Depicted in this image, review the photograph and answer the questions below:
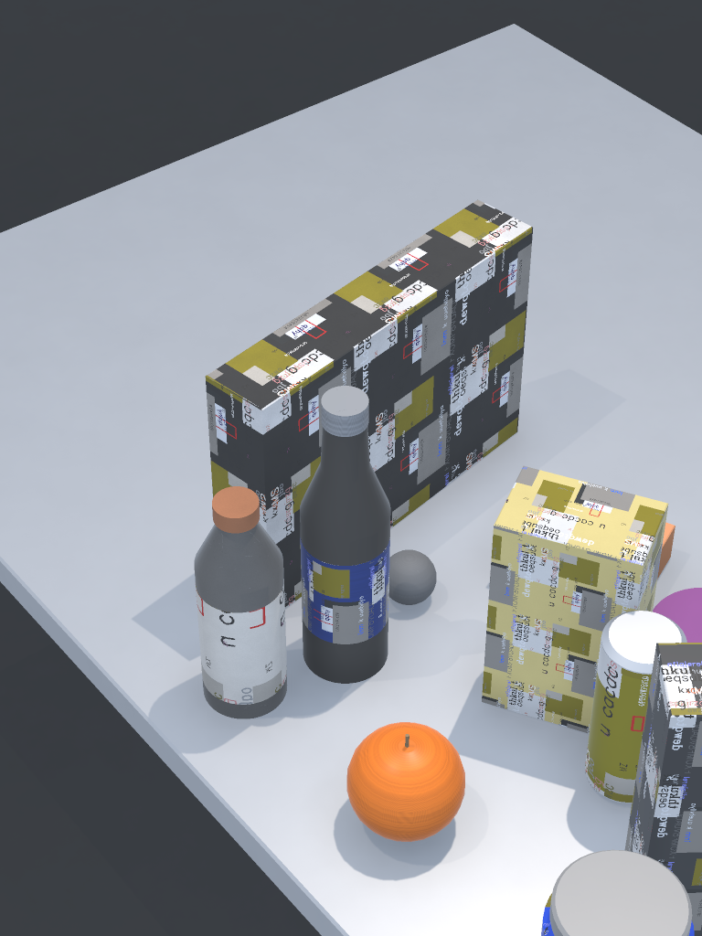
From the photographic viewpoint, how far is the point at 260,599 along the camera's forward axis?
1.265 m

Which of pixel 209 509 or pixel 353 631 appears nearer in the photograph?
pixel 353 631

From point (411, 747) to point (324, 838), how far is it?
0.091 m

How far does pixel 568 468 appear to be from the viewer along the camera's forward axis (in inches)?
60.15

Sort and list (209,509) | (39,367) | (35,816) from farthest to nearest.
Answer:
(35,816) → (39,367) → (209,509)

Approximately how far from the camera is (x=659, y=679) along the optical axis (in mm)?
1078

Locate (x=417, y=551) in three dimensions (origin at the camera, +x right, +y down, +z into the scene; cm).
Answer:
(4.8, 6.0, 140.7)

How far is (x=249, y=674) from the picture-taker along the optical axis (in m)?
1.307

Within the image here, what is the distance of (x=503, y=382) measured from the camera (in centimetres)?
150.3

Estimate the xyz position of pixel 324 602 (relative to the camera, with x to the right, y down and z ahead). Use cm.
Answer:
(-1.7, 9.0, 131.2)

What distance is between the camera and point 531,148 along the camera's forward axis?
1.868m

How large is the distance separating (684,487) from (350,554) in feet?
1.150

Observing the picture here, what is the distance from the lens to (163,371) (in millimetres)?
1617

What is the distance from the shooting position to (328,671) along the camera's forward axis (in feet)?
4.448

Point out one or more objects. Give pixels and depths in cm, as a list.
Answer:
- ball (410, 577): 139.0 cm
- can (623, 699): 121.5 cm

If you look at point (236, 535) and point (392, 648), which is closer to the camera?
point (236, 535)

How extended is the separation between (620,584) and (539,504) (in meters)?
0.073

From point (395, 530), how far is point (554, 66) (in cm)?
70.1
